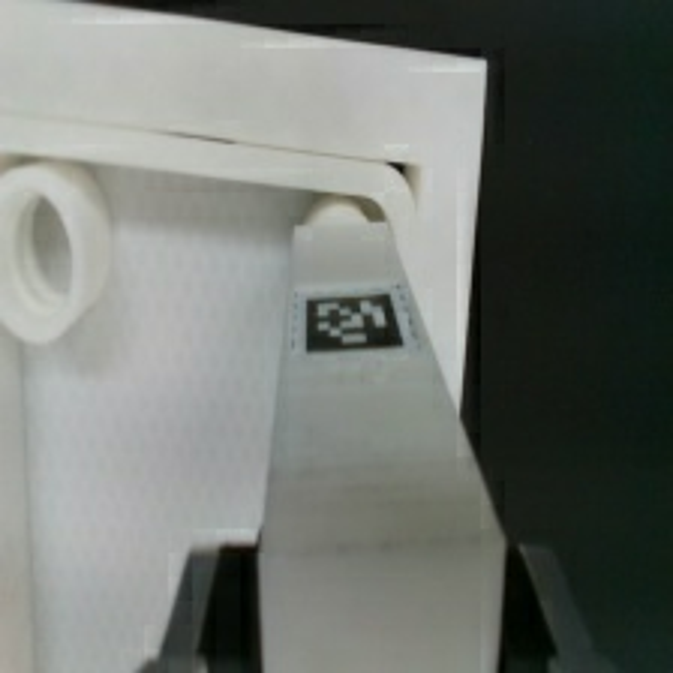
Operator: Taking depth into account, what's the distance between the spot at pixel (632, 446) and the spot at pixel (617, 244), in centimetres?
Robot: 5.4
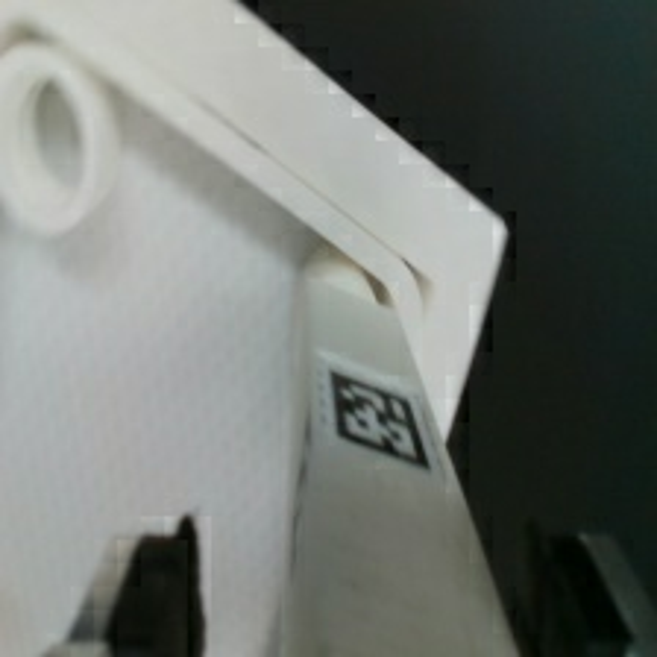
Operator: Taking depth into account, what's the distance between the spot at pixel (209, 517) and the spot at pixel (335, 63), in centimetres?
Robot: 11.7
